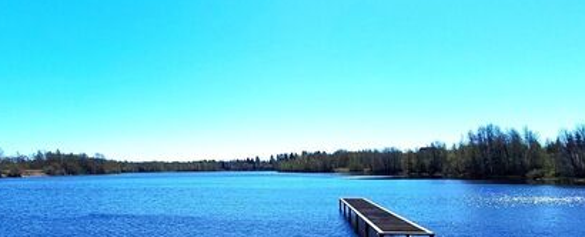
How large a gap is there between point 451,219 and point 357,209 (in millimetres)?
6318

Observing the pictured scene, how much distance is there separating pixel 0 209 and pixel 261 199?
25.7 m

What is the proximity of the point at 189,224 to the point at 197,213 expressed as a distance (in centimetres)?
862

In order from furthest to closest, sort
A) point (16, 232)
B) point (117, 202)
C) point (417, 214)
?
point (117, 202) → point (417, 214) → point (16, 232)

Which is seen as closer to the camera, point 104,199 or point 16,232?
point 16,232

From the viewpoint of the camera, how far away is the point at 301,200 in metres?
58.4

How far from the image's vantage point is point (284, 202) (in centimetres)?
5575

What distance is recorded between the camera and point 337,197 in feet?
214

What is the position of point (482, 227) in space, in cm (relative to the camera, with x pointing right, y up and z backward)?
(1080, -623, -3295)

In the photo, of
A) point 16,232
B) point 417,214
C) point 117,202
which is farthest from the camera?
point 117,202

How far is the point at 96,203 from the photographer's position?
2224 inches

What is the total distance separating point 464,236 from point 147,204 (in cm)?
3379

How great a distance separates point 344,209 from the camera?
4501cm

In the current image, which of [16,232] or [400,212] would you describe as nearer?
[16,232]

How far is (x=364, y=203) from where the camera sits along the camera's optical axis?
41725 mm

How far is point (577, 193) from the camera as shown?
6556cm

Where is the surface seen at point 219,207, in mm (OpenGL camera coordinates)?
(-6493, -7867, -49647)

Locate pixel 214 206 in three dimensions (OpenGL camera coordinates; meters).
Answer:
(-7.12, -8.03, -51.45)

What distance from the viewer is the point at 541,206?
48.1 meters

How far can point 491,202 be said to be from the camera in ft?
174

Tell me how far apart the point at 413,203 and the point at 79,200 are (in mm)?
35807

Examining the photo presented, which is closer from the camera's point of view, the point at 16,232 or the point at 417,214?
the point at 16,232

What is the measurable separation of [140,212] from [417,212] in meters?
21.8
